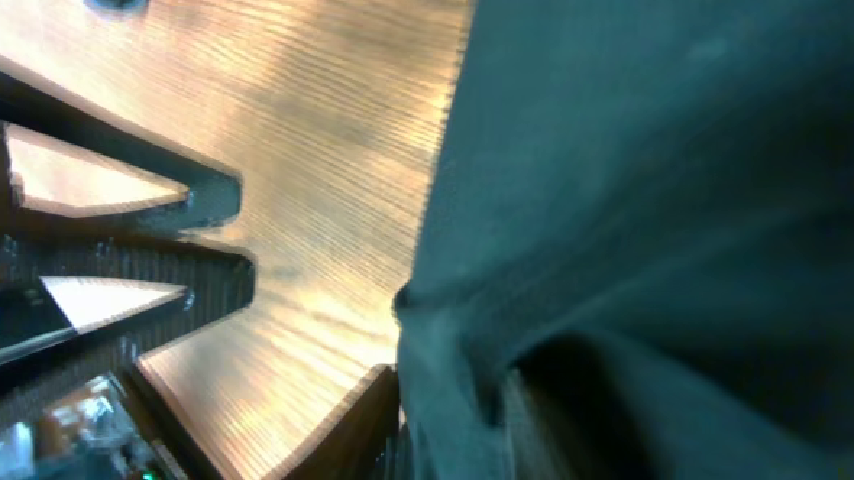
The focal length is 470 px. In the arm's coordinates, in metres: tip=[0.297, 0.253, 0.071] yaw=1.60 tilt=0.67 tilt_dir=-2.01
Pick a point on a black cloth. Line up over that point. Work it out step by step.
Black cloth: pixel (673, 217)
Where the gripper would land: (586, 295)
Error right in the picture ≈ 0.025 m
Error up in the picture ≈ 0.028 m
Picture right, in the arm's axes = (cos(yaw), sin(yaw)) = (cos(1.60), sin(1.60)) = (-0.029, 1.000)
Picture up, in the arm's axes = (-sin(yaw), cos(yaw)) = (-1.000, -0.029)
Move = error right × picture right + error up × picture up = 0.025 × (-0.029, 1.000) + 0.028 × (-1.000, -0.029) = (-0.029, 0.024) m
Target = tip + move = (0.297, 0.253) + (-0.029, 0.024) = (0.268, 0.277) m
Distance to move = √((-0.029)² + 0.024²) = 0.038 m
Lined up before the move (within 0.02 m)? 0.038 ≥ 0.02, so no
